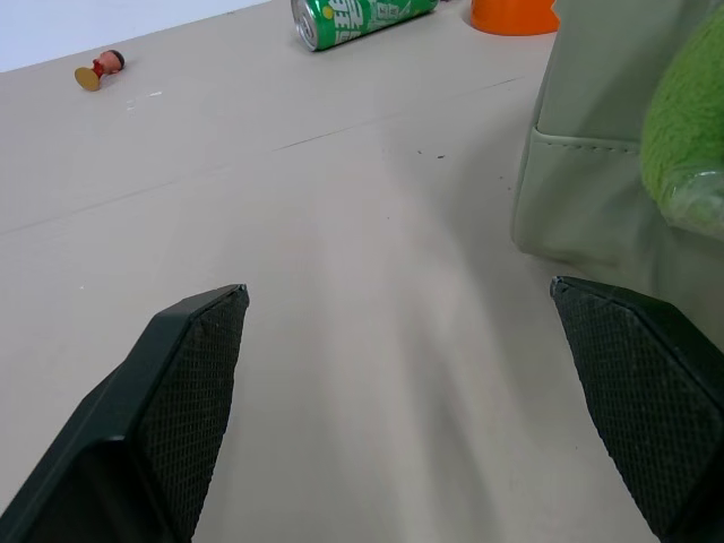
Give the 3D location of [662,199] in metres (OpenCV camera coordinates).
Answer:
(0.065, -0.016, 0.097)

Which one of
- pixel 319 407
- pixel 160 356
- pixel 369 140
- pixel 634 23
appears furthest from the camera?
pixel 369 140

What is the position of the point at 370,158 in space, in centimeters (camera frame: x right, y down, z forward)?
(0.4, -7.0, 28.1)

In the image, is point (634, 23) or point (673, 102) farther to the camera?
point (634, 23)

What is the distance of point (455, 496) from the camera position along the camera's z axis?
134 mm

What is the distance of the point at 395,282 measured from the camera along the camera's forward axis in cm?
20.2

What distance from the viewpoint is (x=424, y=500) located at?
0.440ft

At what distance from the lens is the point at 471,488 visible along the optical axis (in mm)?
135

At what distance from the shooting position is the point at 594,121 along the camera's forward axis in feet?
0.454

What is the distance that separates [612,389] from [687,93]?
6.0 centimetres

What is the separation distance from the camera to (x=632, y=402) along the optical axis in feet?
0.235

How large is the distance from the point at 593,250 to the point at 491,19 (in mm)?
316

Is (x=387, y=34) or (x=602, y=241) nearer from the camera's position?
(x=602, y=241)

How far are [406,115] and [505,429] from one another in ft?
0.769

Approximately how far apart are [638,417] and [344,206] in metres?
0.196

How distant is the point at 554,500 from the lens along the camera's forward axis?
0.127m

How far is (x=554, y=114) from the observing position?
0.143m

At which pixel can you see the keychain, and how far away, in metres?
(686,136), 0.089 metres
